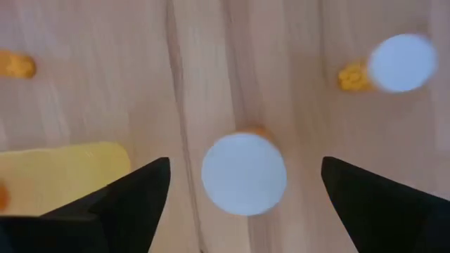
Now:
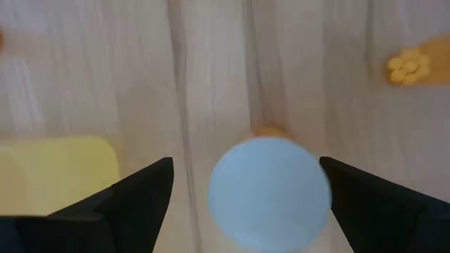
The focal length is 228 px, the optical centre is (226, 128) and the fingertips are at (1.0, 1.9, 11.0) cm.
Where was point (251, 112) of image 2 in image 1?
[235, 115]
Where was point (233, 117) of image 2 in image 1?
[222, 121]
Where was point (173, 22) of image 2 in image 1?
[171, 50]
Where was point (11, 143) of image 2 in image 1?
[42, 151]
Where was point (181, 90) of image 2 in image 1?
[179, 101]
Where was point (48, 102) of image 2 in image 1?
[72, 115]
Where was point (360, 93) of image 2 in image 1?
[319, 98]
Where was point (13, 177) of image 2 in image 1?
[43, 179]
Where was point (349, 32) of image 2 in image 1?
[307, 48]
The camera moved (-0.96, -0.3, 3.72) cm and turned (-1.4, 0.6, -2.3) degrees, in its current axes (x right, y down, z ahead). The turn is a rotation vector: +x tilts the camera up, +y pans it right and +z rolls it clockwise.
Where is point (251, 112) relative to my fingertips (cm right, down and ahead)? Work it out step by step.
In image 1: (235, 115)
Lens distortion: small
Corrected for the turn = (235, 115) rotated by (1.4, -0.6, 2.3) degrees = (233, 110)
Shift in x = 233 - 251 = -18 px
Pixels from centre = 233 - 226 = 7 px
Depth = (focal length × move right - pixels from centre × move ahead) / shift = (228 × (-0.96) - 7 × 3.72) / (-18) = (-218.88 - 26.04) / (-18) = -244.92 / (-18) = 13.6 cm
Right of the camera = (x - centre x) × depth / focal length = (251 - 226) × 13.6 / 228 = 1.5 cm
Down from the camera = (y - centre y) × depth / focal length = (112 - 128) × 13.6 / 228 = -1.0 cm
From the fingertips = (right, down, depth) - fingertips = (1.5, -1.0, 13.6) - (1.0, 1.9, 11.0) = (0.5, -2.9, 2.6) cm
Is that point where the fingertips would close? no
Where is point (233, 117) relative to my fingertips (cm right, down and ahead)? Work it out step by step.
In image 1: (222, 121)
Lens distortion: small
Corrected for the turn = (222, 121) rotated by (1.4, -0.6, 2.3) degrees = (220, 115)
Shift in x = 220 - 233 = -13 px
Pixels from centre = 220 - 226 = -6 px
Depth = (focal length × move right - pixels from centre × move ahead) / shift = (228 × (-0.96) - (-6) × 3.72) / (-13) = (-218.88 - (-22.32)) / (-13) = -196.56 / (-13) = 15.1 cm
Right of the camera = (x - centre x) × depth / focal length = (233 - 226) × 15.1 / 228 = 0.5 cm
Down from the camera = (y - centre y) × depth / focal length = (117 - 128) × 15.1 / 228 = -0.7 cm
From the fingertips = (right, down, depth) - fingertips = (0.5, -0.7, 15.1) - (1.0, 1.9, 11.0) = (-0.5, -2.6, 4.1) cm
Is that point where the fingertips would close? no
